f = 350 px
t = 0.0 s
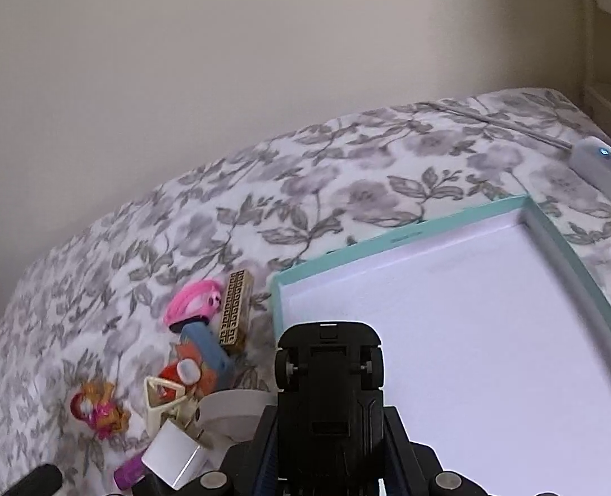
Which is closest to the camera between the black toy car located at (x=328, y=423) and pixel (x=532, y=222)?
black toy car located at (x=328, y=423)
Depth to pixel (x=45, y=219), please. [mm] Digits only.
642
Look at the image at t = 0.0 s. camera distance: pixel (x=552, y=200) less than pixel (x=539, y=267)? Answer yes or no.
no
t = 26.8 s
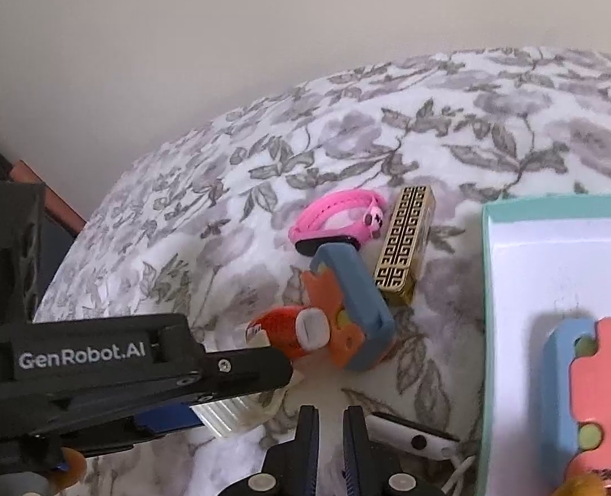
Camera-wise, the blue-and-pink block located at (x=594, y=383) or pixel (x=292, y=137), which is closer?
blue-and-pink block located at (x=594, y=383)
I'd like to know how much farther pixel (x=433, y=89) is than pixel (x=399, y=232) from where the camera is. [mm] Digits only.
114
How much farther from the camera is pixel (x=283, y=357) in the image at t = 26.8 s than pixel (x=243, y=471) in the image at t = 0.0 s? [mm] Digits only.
66
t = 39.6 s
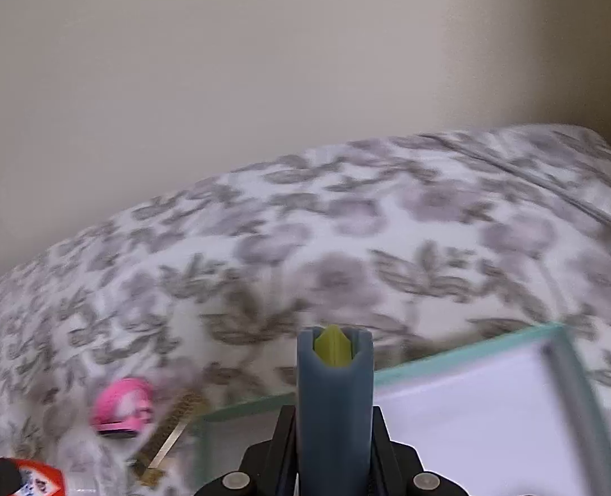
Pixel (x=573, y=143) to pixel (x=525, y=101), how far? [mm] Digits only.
76
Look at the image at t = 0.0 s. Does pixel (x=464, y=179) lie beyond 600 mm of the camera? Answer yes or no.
no
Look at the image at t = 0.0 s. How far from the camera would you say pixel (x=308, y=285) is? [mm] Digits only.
288
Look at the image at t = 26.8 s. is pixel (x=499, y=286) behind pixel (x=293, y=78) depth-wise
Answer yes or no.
no
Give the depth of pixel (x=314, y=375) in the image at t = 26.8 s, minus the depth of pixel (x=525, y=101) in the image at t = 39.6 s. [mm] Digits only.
-160
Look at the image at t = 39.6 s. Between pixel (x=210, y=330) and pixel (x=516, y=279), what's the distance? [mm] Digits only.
240
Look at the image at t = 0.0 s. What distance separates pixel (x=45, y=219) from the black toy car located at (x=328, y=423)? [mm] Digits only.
837
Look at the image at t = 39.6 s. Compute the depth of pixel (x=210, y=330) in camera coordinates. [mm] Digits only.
268
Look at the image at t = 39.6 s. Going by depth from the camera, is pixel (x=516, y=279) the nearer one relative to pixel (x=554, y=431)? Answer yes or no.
no
